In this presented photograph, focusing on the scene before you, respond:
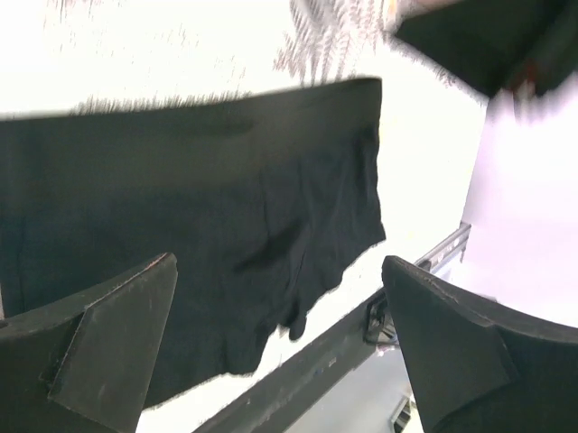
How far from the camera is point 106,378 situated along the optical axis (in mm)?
92

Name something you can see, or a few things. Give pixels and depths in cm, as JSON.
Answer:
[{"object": "underwear", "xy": [199, 208], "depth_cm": 24.8}]

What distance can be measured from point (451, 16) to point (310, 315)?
1.017 feet

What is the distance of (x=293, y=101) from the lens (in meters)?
0.28

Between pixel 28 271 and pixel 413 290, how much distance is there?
18.8 centimetres

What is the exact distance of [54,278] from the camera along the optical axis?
193 millimetres

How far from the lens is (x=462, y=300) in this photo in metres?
0.09

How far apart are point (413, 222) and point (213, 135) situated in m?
0.39

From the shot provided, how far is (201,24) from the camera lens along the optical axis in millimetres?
209

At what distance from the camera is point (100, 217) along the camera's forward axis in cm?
20.1

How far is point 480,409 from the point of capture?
7.7 centimetres

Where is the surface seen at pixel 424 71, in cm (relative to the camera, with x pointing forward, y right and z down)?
(41.6, 16.8, -17.5)

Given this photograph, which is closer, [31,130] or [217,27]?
[31,130]

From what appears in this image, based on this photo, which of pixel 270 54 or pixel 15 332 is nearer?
pixel 15 332

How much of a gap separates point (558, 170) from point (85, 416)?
75.2cm

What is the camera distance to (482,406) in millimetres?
76

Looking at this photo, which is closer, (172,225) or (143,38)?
(143,38)

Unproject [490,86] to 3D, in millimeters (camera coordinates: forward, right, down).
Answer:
(202, 121, -77)
